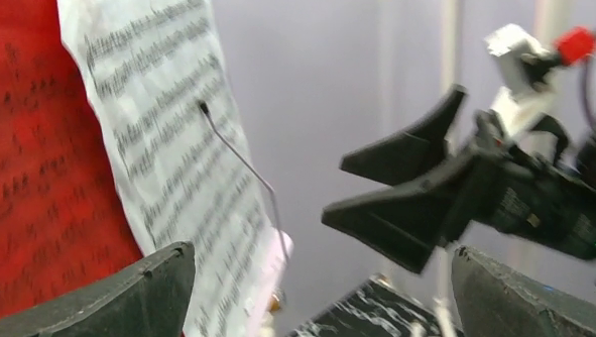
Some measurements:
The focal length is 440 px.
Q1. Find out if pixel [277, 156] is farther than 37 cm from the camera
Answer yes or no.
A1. Yes

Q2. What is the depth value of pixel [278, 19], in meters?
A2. 0.769 m

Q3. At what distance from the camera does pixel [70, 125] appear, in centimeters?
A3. 24.2 cm

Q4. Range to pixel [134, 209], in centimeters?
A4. 27.4 cm

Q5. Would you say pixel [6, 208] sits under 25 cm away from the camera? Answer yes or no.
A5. Yes

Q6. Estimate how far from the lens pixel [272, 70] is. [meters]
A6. 0.787 m

